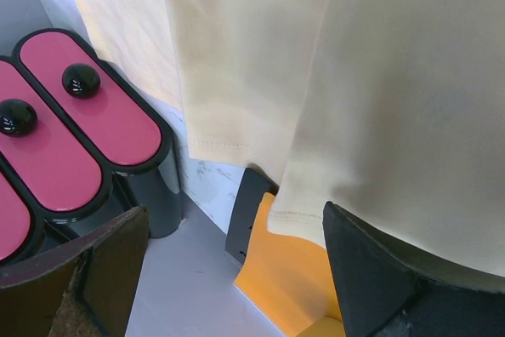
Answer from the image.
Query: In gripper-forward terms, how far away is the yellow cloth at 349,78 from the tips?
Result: Roughly 1.5 centimetres.
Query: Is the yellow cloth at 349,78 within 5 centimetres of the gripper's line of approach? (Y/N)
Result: N
